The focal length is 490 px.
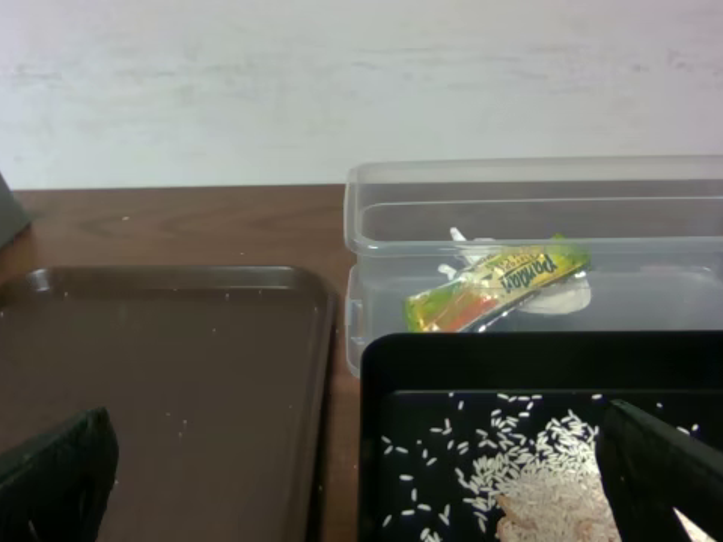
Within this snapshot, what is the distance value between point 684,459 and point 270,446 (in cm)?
24.7

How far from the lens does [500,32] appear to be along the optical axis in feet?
1.70

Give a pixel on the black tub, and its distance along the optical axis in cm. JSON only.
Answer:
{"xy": [381, 375], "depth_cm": 31.0}

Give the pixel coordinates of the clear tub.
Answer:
[381, 196]

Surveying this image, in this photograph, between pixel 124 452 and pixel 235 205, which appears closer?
pixel 124 452

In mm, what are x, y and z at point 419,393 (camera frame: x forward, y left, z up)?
(316, -37, -79)

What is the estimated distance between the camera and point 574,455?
0.899ft

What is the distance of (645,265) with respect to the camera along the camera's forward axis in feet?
1.07

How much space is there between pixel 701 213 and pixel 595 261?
0.14 m

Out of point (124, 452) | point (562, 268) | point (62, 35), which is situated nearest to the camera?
point (124, 452)

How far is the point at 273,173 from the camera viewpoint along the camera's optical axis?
0.61 meters

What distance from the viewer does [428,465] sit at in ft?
0.89

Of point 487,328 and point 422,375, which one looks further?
point 487,328

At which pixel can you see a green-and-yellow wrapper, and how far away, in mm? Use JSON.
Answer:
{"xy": [493, 286], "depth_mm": 355}

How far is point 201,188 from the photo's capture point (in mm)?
611

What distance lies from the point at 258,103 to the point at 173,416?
0.39 m

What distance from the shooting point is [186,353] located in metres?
0.35

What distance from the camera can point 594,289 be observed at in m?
0.34

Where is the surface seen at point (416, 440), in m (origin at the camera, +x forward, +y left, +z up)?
(0.286, -0.032, -0.099)
